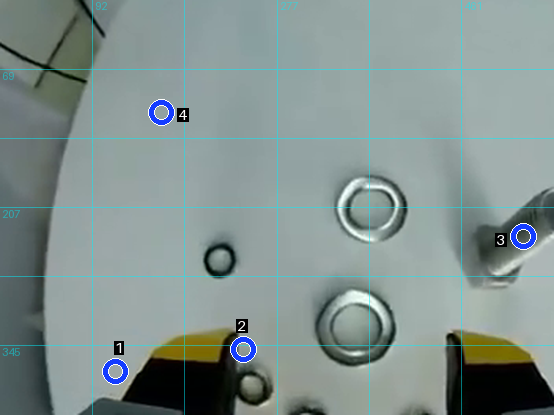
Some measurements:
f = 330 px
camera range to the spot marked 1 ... 0.15 m
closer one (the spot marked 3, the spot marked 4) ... the spot marked 3
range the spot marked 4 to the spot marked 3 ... 0.22 m
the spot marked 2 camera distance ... 0.15 m
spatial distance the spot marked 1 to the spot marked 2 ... 0.08 m
